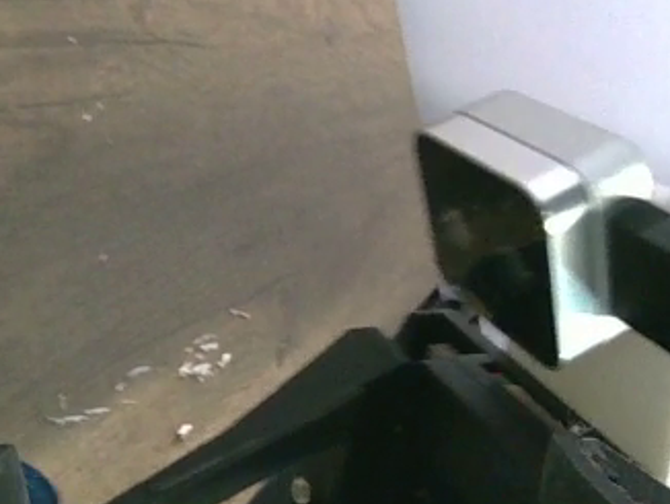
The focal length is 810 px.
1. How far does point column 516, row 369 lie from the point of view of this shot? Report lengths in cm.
19.4
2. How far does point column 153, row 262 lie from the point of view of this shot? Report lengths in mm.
303
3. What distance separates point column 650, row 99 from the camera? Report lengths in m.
0.640
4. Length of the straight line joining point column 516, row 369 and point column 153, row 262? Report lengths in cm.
15.7
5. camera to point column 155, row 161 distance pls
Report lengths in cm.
31.1
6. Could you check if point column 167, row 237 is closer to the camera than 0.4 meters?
yep
